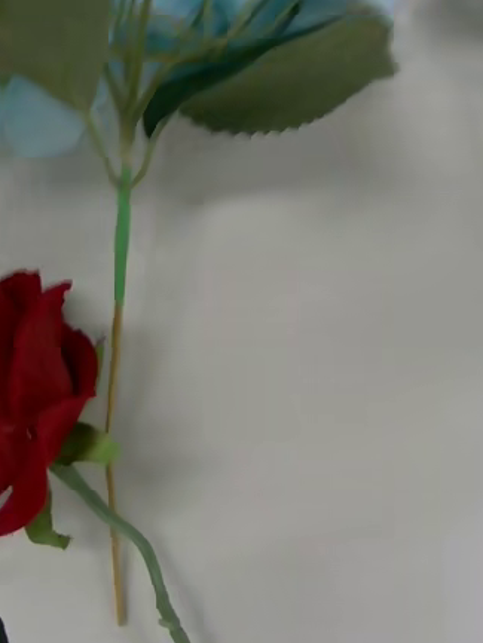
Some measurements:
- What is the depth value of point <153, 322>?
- 238 mm
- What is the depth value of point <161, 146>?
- 236 mm
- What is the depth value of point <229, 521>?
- 245 mm
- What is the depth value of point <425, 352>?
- 256 mm
